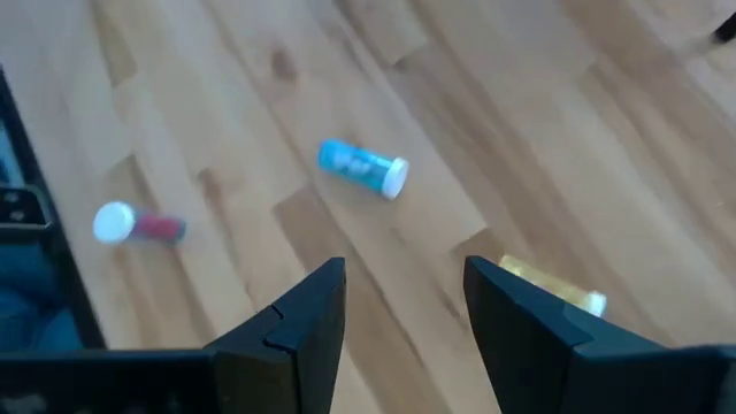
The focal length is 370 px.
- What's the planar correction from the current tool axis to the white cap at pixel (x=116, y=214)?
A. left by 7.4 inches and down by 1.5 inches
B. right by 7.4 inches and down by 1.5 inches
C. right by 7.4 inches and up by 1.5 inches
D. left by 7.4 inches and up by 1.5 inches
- A
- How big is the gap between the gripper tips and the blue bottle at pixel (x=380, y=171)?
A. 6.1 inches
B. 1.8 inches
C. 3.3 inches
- A
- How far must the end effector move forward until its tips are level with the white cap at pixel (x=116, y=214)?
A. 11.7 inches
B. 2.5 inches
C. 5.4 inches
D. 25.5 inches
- C
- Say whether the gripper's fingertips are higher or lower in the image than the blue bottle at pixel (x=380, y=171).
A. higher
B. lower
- B
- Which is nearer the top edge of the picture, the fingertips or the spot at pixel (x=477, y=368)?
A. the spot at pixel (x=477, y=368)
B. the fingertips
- B
